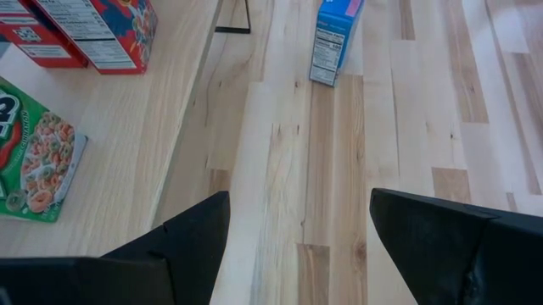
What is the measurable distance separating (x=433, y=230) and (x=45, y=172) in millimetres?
228

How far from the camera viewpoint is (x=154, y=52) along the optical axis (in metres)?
0.26

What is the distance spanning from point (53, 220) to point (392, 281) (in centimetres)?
32.8

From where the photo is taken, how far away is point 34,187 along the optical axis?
0.18 metres

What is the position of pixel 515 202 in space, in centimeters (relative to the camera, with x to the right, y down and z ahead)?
(30.4, 5.9, 34.2)

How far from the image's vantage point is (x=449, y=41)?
17.79 inches

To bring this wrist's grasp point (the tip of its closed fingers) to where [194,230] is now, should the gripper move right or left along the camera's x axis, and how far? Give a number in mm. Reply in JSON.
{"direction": "left", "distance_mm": 31}

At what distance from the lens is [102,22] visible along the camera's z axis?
0.20 m

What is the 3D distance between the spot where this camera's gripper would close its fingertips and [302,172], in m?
0.26

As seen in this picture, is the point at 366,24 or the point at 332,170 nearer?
the point at 332,170

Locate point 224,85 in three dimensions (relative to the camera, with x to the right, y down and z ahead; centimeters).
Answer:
(-7.7, -10.8, 42.5)

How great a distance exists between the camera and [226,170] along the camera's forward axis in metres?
0.37

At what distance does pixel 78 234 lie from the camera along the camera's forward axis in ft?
0.63

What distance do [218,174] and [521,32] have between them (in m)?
0.55

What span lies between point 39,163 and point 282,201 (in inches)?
9.59

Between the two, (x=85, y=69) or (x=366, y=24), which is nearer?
(x=85, y=69)

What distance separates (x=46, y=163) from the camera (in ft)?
0.61

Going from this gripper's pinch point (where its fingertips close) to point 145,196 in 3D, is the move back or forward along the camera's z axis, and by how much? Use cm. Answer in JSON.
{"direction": "forward", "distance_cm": 9.3}

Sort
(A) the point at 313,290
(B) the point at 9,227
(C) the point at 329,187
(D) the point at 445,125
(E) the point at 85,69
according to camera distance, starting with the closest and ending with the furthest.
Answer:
(B) the point at 9,227, (E) the point at 85,69, (A) the point at 313,290, (C) the point at 329,187, (D) the point at 445,125

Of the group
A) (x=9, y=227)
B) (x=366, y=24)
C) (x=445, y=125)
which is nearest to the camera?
(x=9, y=227)

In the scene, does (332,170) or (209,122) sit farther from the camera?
(209,122)

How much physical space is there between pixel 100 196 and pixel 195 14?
7.74 inches

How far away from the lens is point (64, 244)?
0.623ft

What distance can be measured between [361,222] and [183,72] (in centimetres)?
26.1

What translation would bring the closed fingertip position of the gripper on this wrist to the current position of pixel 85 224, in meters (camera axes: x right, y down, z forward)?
(-0.146, 0.031, 0.086)

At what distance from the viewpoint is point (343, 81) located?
42.3 cm

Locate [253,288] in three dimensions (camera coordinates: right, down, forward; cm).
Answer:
(-2.4, 15.1, 30.9)
